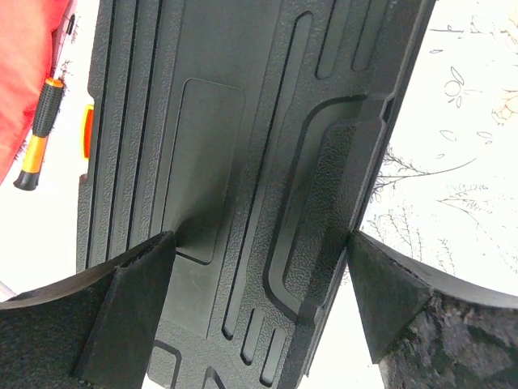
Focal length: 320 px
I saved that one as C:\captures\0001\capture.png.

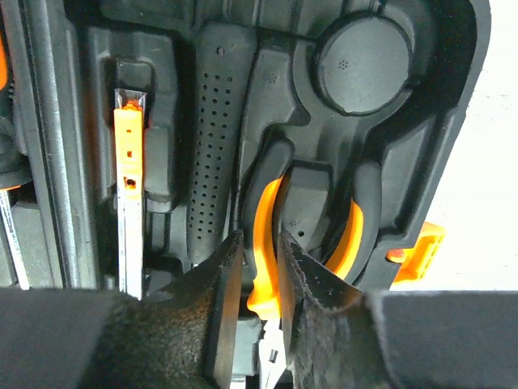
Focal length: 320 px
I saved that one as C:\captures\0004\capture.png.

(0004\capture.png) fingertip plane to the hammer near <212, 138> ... 0.019 m
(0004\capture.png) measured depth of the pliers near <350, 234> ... 0.134 m
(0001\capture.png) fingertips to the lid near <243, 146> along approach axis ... 0.017 m
